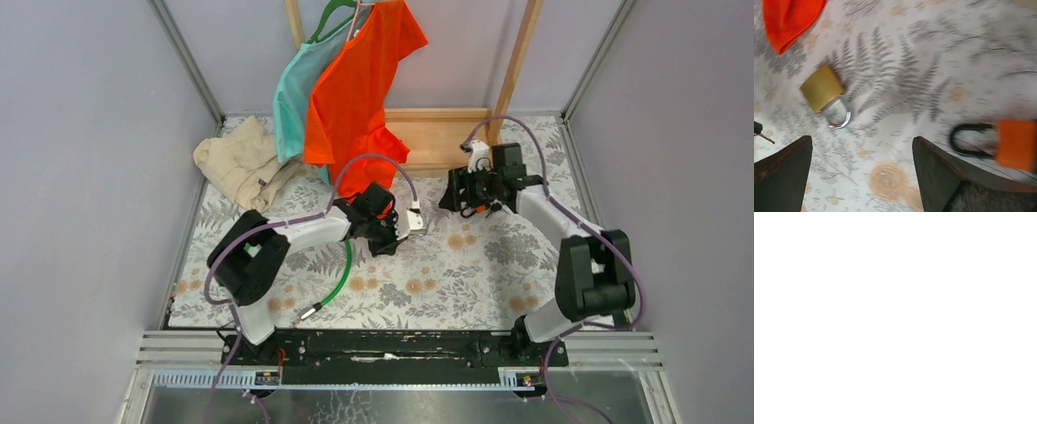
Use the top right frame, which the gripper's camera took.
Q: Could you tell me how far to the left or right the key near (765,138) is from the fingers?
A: 13.9 centimeters to the left, roughly.
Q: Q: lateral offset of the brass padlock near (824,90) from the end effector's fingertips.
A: 4.4 centimeters to the left, approximately.
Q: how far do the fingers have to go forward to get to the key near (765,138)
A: It's 9.4 centimeters.
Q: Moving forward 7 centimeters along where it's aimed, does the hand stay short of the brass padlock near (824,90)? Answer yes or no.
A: Yes.
